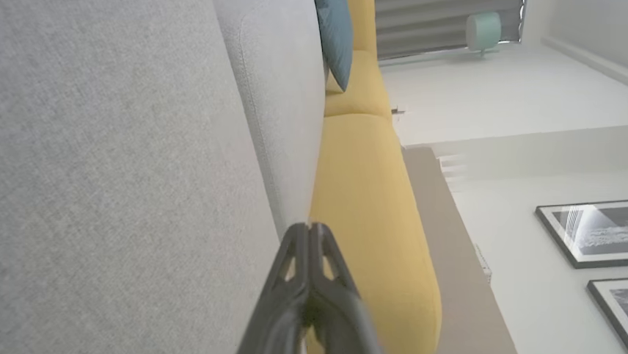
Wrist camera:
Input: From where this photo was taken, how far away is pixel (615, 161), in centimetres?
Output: 200.7 cm
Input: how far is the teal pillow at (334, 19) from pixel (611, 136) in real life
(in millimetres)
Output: 1620 mm
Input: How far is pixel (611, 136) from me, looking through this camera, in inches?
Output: 76.2 in
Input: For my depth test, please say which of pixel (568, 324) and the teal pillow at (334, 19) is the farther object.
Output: the teal pillow at (334, 19)
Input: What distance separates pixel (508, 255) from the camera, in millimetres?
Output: 1596 mm
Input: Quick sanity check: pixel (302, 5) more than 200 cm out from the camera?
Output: no
